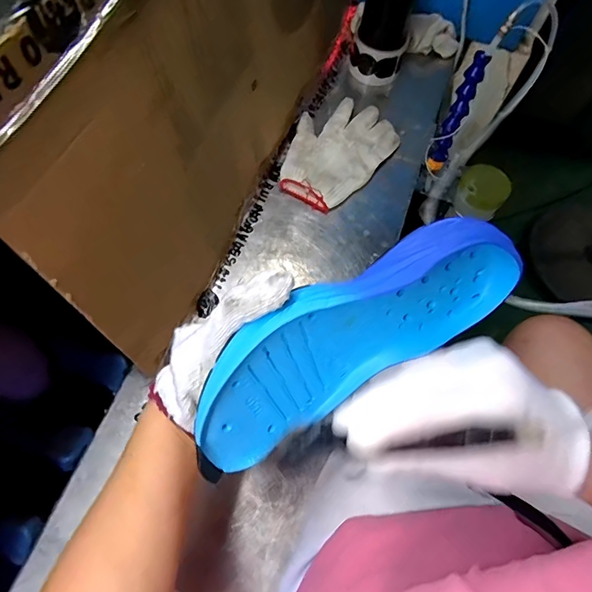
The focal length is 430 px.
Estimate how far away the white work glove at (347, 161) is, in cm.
61.2
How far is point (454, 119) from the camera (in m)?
0.56
